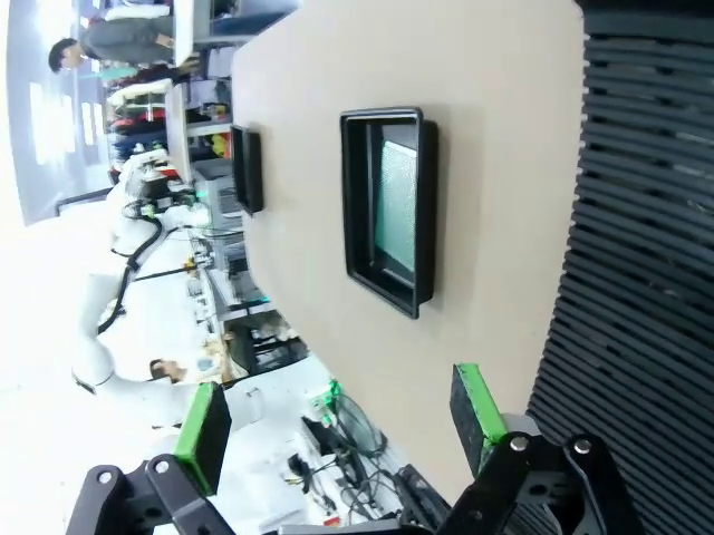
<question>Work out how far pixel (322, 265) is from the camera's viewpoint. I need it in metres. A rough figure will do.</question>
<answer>0.61 m</answer>
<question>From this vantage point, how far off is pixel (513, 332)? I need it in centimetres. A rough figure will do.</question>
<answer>30 cm</answer>
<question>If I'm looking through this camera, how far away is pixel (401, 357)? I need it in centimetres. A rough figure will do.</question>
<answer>47 cm</answer>
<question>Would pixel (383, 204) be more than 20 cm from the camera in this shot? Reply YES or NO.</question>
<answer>YES</answer>
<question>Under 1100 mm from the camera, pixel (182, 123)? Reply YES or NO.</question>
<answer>NO</answer>
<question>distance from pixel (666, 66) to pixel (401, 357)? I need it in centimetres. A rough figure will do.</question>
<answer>40 cm</answer>
